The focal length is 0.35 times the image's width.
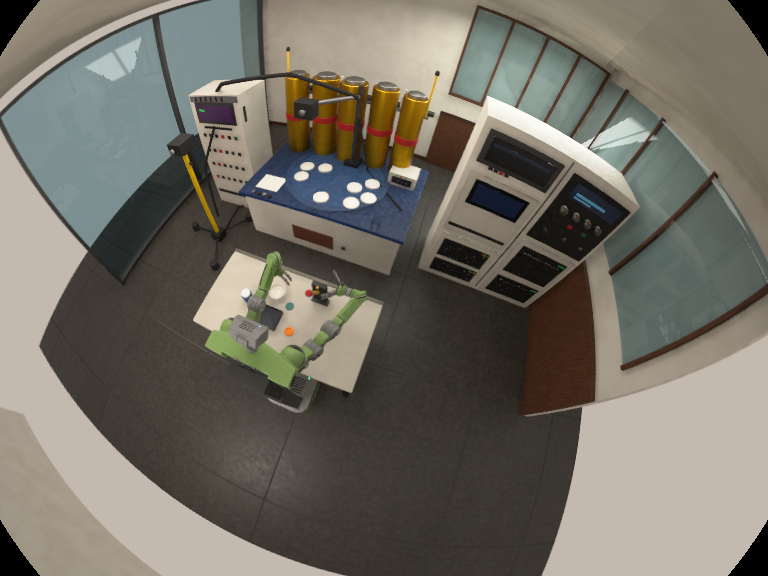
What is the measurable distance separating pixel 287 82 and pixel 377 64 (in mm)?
1946

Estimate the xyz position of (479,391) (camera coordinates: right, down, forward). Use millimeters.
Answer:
(1092, 1184, 2809)

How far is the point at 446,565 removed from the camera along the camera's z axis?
175.5cm

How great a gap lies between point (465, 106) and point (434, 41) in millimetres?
1197

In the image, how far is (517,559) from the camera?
1.770 metres

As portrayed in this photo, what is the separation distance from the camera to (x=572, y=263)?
2.466 m

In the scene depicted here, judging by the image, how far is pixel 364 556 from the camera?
176.0 centimetres

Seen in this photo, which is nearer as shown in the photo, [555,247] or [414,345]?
[555,247]

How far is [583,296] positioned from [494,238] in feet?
3.875

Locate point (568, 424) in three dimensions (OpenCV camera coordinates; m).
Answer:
(2.466, 1.825, 2.702)

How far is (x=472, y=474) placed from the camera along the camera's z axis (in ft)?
7.659

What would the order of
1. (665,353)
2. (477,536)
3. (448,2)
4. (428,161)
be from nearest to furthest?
(665,353), (477,536), (448,2), (428,161)

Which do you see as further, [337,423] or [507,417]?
[507,417]

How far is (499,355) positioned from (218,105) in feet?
14.428

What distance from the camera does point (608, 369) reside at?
5.606 feet

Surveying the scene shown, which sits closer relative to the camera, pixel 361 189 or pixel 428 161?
pixel 361 189

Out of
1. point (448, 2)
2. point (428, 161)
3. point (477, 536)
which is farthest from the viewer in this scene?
point (428, 161)

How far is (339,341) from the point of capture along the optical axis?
81.63 inches

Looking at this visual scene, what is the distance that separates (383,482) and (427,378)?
4.004 ft

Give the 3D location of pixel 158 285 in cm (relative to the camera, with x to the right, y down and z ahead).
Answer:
(-302.8, -3.4, 274.8)

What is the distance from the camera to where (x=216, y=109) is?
83.78 inches

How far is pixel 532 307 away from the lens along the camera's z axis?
338.2 centimetres

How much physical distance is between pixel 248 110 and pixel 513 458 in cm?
492.7
